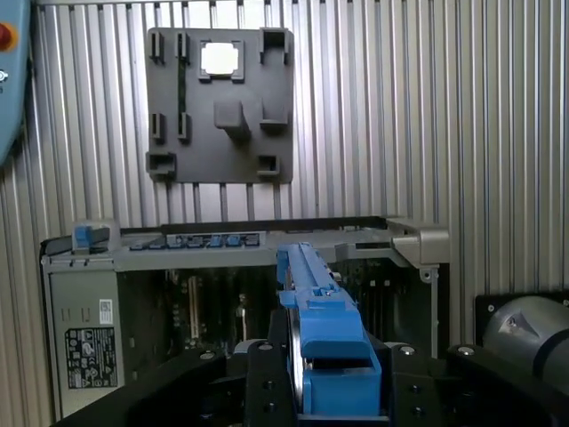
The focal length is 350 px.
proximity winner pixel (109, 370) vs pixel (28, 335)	pixel (109, 370)
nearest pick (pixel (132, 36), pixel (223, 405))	pixel (223, 405)
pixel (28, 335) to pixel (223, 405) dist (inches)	22.5
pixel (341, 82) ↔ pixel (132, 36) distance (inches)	12.1
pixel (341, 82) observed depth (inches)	20.1
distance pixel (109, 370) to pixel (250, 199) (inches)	10.8
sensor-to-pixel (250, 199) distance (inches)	20.3
